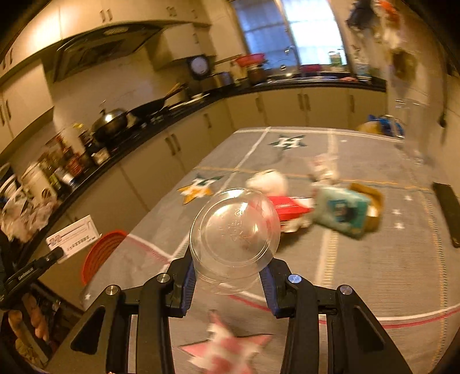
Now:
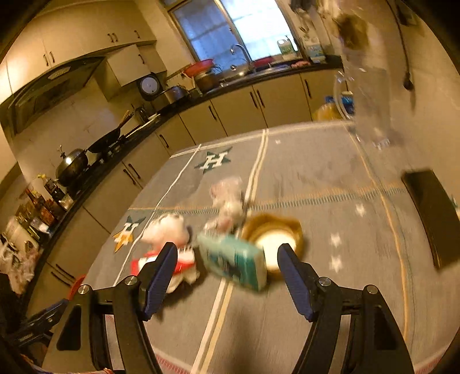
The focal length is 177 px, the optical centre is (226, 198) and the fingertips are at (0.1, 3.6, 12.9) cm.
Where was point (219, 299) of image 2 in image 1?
[326, 242]
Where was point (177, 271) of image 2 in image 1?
[299, 214]
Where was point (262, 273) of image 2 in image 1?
[365, 221]
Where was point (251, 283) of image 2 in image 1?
[358, 228]
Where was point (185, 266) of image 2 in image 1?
[304, 210]
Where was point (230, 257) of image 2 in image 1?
[352, 199]
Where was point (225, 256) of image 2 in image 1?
[347, 199]
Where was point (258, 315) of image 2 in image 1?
[360, 254]
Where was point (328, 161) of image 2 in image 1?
[384, 163]
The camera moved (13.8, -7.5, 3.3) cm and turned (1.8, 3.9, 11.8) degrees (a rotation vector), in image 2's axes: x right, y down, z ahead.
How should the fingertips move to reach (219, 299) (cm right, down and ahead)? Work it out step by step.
Match in image 1: (326, 242)
Lens distortion: too large to triangulate
Depth ≈ 17.7 cm
Right of the camera ≈ -0.8 cm
Down from the camera ≈ 11.5 cm
From the fingertips = (right, down, depth) - fingertips = (-0.8, 11.5, 17.7) - (0.1, 3.6, 12.9) = (-0.9, 7.9, 4.8) cm
Between the fingers? no
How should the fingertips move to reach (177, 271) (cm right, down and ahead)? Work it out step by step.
Match in image 1: (299, 214)
Lens distortion: too large to triangulate
Depth ≈ 18.7 cm
Right of the camera ≈ -5.7 cm
Down from the camera ≈ 8.5 cm
From the fingertips = (right, down, depth) - fingertips = (-5.7, 8.5, 18.7) - (0.1, 3.6, 12.9) = (-5.8, 4.9, 5.8) cm
Between the fingers? no
